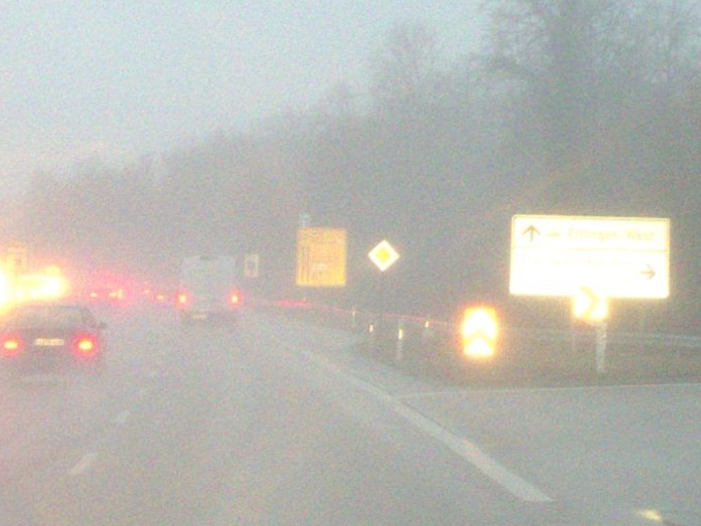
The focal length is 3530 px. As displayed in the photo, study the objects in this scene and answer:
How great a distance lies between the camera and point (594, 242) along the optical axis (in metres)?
67.2

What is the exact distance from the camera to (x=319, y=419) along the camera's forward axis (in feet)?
198

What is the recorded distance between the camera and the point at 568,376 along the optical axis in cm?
6034

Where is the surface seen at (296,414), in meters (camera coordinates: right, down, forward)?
(-1.03, 2.86, 67.26)

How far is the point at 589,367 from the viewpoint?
63.2m

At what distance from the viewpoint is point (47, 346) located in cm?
5747

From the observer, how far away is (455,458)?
60.3 m

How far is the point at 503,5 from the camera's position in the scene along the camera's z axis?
2639 inches

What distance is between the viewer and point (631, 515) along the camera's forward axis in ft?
219

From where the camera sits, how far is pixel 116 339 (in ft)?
188
